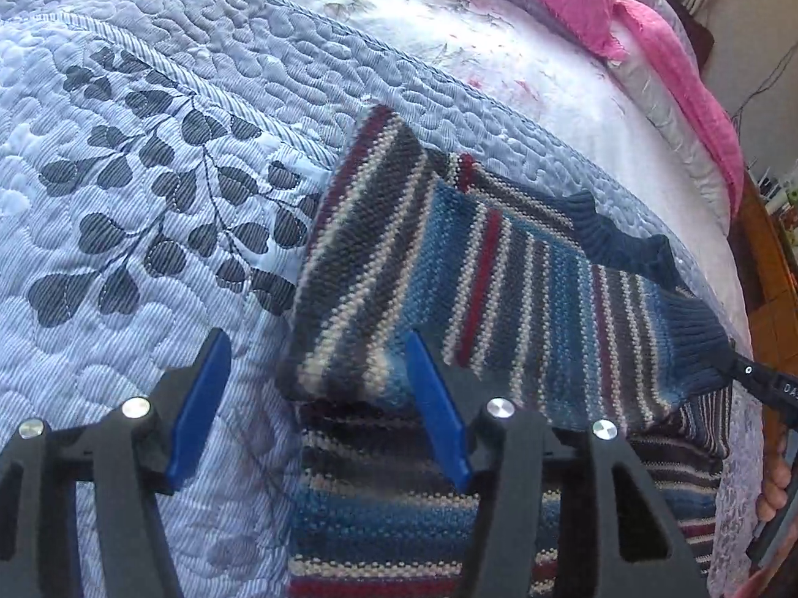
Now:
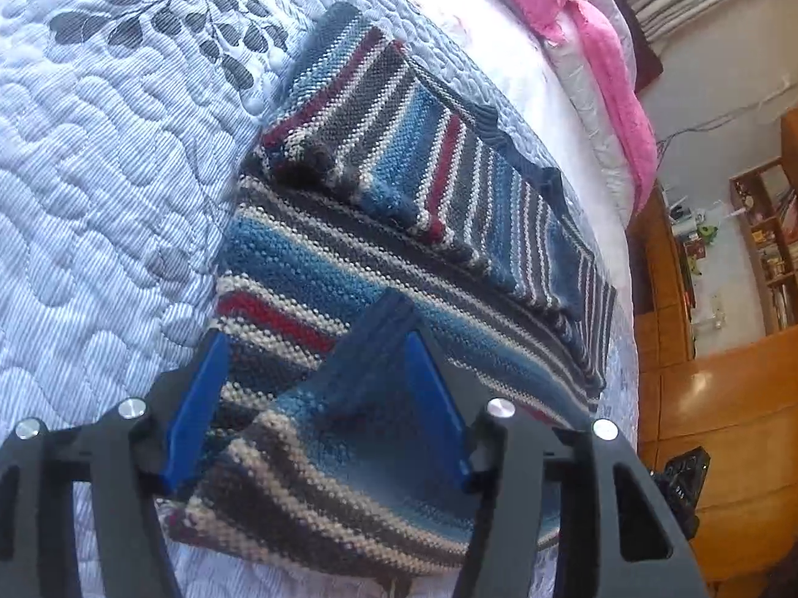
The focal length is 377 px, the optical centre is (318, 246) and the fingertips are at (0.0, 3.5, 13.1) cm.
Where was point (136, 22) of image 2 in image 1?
[125, 273]
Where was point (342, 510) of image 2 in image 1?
out of view
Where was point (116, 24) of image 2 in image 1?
[103, 281]
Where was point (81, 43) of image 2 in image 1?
[69, 319]
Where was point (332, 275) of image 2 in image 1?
[421, 518]
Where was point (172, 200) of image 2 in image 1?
[223, 491]
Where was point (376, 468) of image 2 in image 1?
out of view
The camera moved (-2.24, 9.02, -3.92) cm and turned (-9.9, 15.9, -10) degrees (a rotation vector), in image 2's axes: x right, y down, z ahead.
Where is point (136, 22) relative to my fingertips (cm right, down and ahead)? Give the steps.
Same point in image 1: (125, 273)
Lens distortion: too large to triangulate
Estimated depth ≈ 15.9 cm
Right of the camera ≈ -9.8 cm
Down from the camera ≈ -12.1 cm
From the fingertips = (right, down, depth) − fingertips = (-9.8, -12.1, 15.9) − (0.0, 3.5, 13.1) = (-9.8, -15.6, 2.8) cm
Between the fingers? no
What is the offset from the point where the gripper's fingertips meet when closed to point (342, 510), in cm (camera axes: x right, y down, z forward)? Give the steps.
Same point in image 1: out of view, so can't triangulate
Estimated depth ≈ 14.6 cm
Right of the camera ≈ 1.1 cm
Down from the camera ≈ 12.5 cm
From the fingertips = (right, down, depth) − fingertips = (1.1, 12.5, 14.6) − (0.0, 3.5, 13.1) = (1.1, 9.0, 1.5) cm
Between the fingers? no
